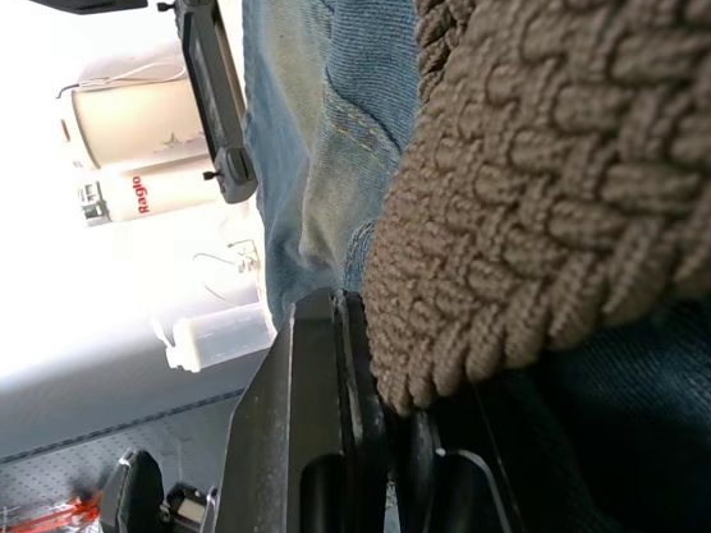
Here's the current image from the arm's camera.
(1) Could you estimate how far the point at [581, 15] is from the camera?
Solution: 5.4 centimetres
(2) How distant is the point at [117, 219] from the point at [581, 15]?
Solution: 67.2 centimetres
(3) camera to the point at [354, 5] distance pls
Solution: 12.2 centimetres
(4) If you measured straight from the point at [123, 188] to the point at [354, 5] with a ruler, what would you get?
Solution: 57.9 centimetres
